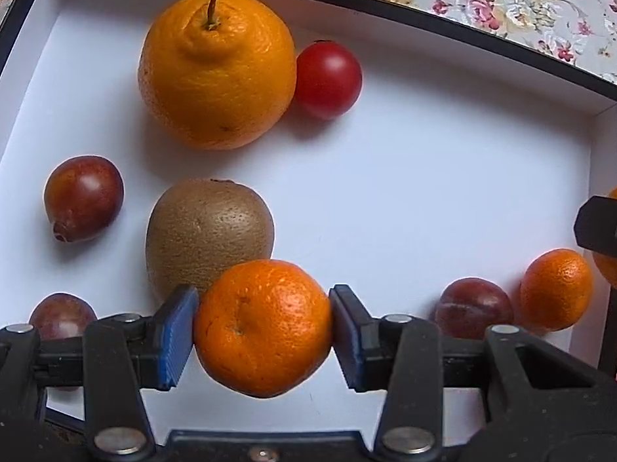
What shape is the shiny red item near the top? It is round, like a small ball.
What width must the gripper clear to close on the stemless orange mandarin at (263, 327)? Approx. 4.1 centimetres.
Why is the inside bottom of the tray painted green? It's white, not green.
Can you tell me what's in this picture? A black gripper holds an orange citrus fruit over a white tray with a kiwi, a larger orange fruit, a small red tomato-like fruit, some grapes and other small fruit.
